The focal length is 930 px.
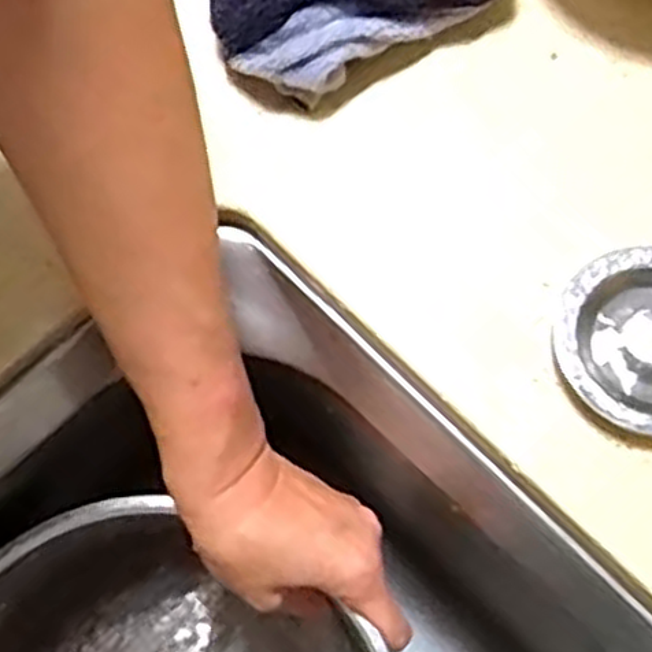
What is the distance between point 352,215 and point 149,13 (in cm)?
15.2

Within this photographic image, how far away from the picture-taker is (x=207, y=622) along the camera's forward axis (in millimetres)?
553

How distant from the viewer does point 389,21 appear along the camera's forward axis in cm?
44.1

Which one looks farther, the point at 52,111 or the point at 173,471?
the point at 173,471

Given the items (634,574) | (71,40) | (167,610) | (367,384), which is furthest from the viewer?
(167,610)

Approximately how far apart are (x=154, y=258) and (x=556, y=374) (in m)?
0.18

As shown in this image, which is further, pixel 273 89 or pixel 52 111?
pixel 273 89

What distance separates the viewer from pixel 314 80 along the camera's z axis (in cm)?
44.0

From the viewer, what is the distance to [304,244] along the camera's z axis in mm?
433

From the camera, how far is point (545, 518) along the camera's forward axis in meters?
0.40

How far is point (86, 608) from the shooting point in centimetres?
56.0

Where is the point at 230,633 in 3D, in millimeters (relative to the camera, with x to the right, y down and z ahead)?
(-57, 184, 551)

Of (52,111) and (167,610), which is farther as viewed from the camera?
(167,610)

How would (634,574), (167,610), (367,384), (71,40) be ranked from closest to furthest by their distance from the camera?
(71,40), (634,574), (367,384), (167,610)

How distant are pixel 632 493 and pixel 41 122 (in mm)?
276

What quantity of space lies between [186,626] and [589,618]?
0.827 feet

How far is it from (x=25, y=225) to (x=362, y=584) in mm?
231

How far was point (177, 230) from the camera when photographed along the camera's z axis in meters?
0.36

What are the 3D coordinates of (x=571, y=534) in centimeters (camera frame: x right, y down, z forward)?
(10.5, 8.9, 39.5)

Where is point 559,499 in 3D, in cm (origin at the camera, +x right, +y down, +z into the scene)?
(9.8, 7.3, 38.9)

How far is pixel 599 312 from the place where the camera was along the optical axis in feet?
1.36

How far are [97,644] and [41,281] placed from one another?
0.776 ft

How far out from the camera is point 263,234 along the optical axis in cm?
44.1
